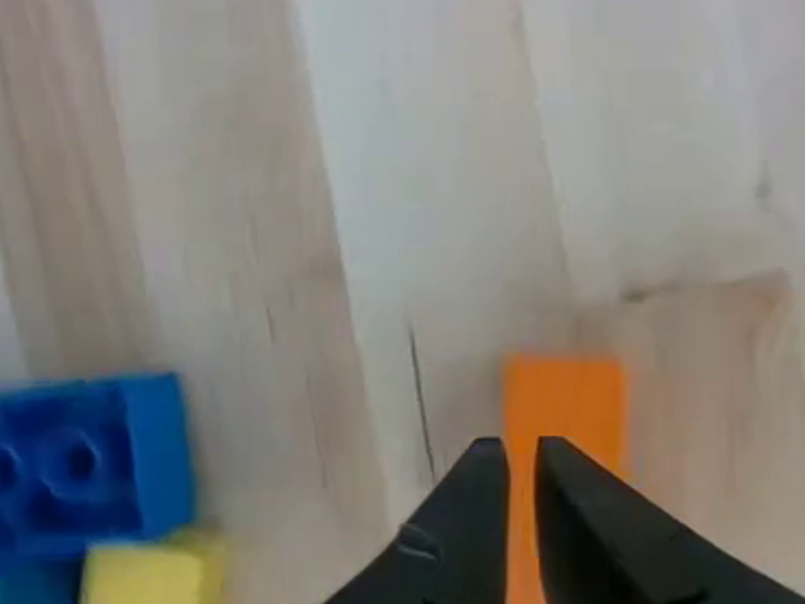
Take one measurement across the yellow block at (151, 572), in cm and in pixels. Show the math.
Physical size ≈ 2.7 cm
Opposite edges: (83, 574), (225, 571)
Apparent size = √((225 − 83)² + (574 − 571)²) = 142 px
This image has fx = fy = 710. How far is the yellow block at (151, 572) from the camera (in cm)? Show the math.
Depth = focal length × physical size ÷ apparent size = 710 × 2.7 ÷ 142 = 13.5 cm
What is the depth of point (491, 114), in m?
0.146
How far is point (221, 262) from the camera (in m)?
0.152
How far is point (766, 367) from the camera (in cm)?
14.4
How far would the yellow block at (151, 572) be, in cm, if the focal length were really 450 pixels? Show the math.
Depth = focal length × physical size ÷ apparent size = 450 × 2.7 ÷ 142 = 8.6 cm
